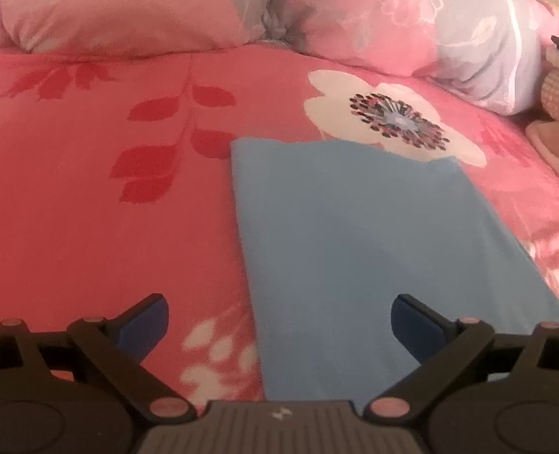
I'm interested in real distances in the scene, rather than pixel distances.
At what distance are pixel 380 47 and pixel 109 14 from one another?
14.26 inches

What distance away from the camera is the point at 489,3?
415 mm

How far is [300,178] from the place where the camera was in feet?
0.871

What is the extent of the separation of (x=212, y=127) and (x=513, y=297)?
28.1 cm

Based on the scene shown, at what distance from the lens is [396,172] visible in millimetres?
296

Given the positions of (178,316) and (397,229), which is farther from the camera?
(397,229)

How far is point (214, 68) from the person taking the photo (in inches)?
16.23

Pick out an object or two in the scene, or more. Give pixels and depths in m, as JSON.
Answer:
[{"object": "light blue garment", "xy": [377, 245], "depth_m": 0.229}, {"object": "pink flowered bed sheet", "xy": [26, 194], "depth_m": 0.209}]

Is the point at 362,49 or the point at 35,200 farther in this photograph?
the point at 362,49

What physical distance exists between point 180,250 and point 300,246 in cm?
7.0

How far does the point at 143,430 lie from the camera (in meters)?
0.057

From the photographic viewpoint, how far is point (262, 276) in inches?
7.83

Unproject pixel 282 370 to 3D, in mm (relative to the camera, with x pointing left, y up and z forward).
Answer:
(-1, -65, 162)

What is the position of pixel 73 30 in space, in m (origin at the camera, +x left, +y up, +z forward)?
(0.233, 0.218, 0.331)

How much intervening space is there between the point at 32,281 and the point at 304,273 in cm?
15.0

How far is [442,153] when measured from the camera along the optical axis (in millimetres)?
397

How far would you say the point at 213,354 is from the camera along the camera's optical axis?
0.554 ft

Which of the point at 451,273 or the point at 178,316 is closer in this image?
the point at 178,316
